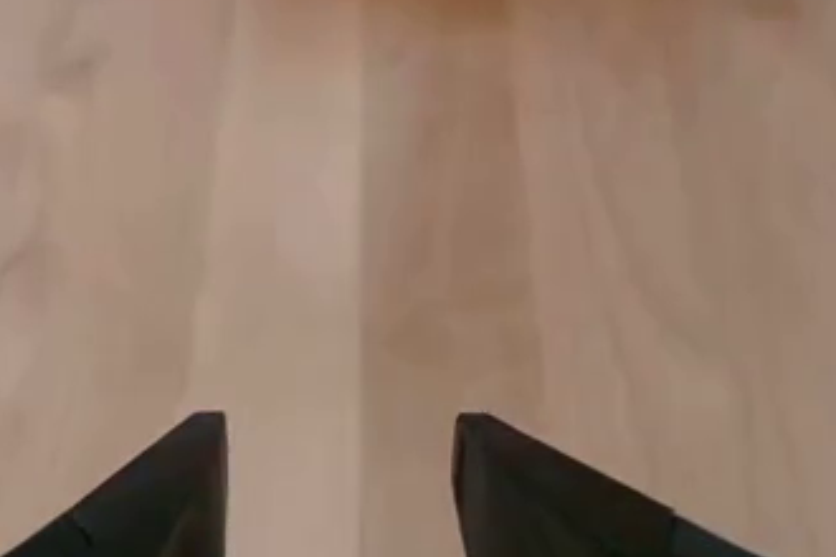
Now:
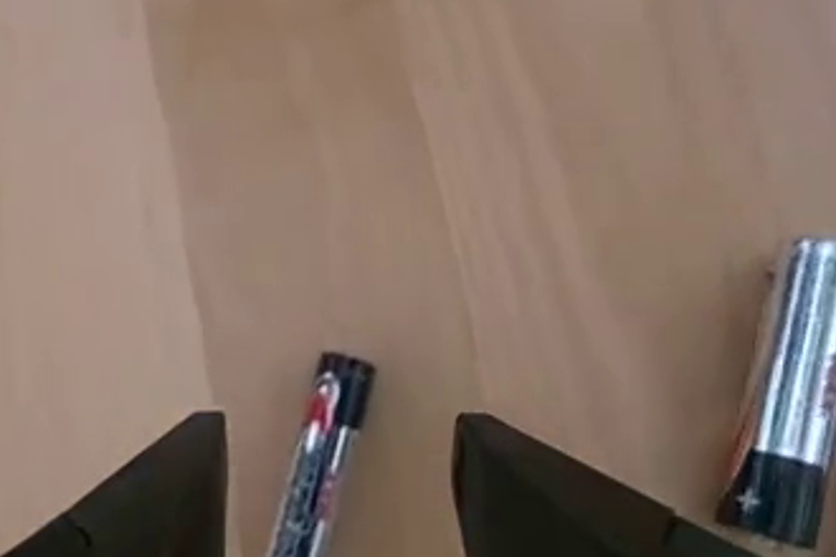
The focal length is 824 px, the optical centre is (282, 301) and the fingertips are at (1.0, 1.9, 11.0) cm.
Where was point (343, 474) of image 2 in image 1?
out of view
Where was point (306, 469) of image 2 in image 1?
out of view
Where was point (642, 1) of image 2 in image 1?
[728, 396]
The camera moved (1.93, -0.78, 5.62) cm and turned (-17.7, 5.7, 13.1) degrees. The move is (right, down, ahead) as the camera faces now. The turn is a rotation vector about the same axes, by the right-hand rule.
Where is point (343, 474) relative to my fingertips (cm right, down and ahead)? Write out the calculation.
Match in image 1: out of view, so can't triangulate
Depth by eye ≈ 13.9 cm
Right of the camera = (x - centre x) * depth / focal length = (343 - 282) * 13.9 / 824 = 1.0 cm
Down from the camera = (y - centre y) * depth / focal length = (474 - 301) * 13.9 / 824 = 2.9 cm
From the fingertips = (right, down, depth) - fingertips = (1.0, 2.9, 13.9) - (1.0, 1.9, 11.0) = (0.0, 1.0, 2.9) cm
Between the fingers? no
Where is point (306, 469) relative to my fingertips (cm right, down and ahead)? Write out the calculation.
Match in image 1: out of view, so can't triangulate
Depth by eye ≈ 13.8 cm
Right of the camera = (x - centre x) * depth / focal length = (306 - 282) * 13.8 / 824 = 0.4 cm
Down from the camera = (y - centre y) * depth / focal length = (469 - 301) * 13.8 / 824 = 2.8 cm
From the fingertips = (right, down, depth) - fingertips = (0.4, 2.8, 13.8) - (1.0, 1.9, 11.0) = (-0.6, 0.9, 2.8) cm
Between the fingers? no
